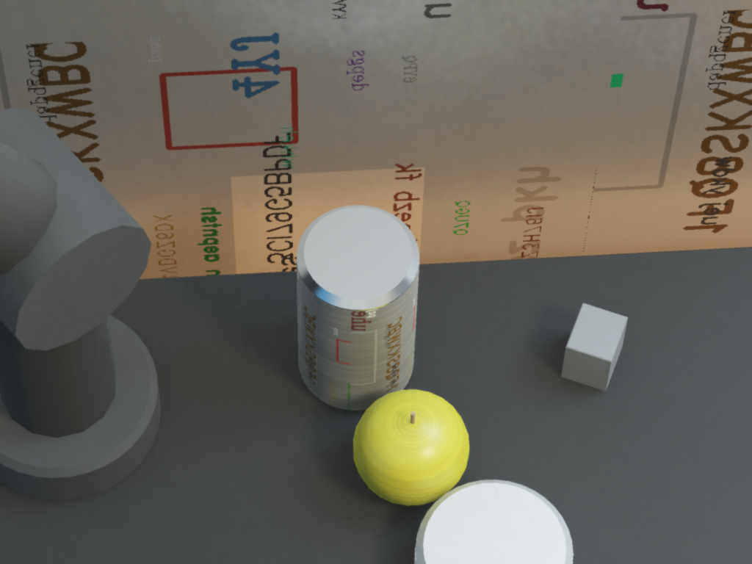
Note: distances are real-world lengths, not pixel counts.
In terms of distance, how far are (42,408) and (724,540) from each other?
1.255 feet

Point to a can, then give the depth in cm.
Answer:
(356, 305), 140.1 cm

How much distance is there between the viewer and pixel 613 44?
1.453 m

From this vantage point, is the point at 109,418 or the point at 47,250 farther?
the point at 109,418

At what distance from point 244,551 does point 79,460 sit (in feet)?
0.342

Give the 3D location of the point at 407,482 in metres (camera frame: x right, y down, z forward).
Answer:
(0.017, 0.108, 1.433)

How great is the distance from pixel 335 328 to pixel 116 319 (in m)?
0.144

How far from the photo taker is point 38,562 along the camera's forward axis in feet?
4.766

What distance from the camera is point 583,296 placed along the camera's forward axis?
1.546 metres

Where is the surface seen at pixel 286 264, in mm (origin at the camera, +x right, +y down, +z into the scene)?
(-55, -11, 1627)

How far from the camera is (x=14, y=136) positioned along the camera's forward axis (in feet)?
4.300

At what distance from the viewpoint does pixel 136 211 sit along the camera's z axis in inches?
61.58

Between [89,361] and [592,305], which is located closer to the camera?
[89,361]

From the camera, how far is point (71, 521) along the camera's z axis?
146.6cm

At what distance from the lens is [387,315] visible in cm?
141.5

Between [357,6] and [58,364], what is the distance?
0.811 ft

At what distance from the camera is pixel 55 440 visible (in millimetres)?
1452

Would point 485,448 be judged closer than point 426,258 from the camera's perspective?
Yes
